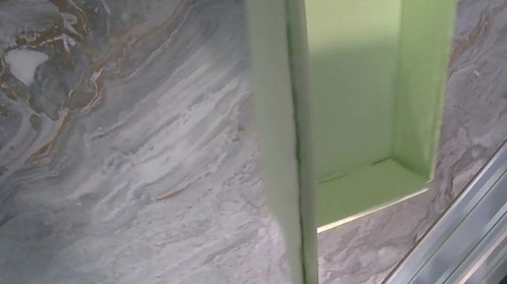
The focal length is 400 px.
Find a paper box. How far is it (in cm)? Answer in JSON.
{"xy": [351, 6], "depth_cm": 23.1}
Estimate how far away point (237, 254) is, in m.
0.296
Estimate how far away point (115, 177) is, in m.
0.259
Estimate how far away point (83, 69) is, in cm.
23.3
